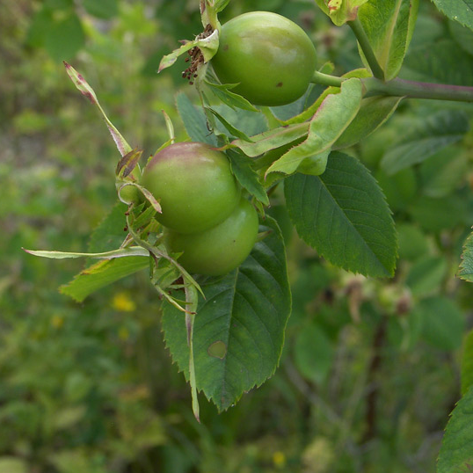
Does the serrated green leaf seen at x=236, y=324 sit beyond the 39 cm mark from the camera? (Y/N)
N

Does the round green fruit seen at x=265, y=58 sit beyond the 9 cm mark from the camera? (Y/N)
Y

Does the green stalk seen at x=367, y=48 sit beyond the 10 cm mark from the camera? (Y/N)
Y

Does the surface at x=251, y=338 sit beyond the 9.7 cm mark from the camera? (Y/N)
Y

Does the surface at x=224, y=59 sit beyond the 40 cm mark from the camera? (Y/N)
N

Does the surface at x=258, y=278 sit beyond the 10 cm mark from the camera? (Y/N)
Y

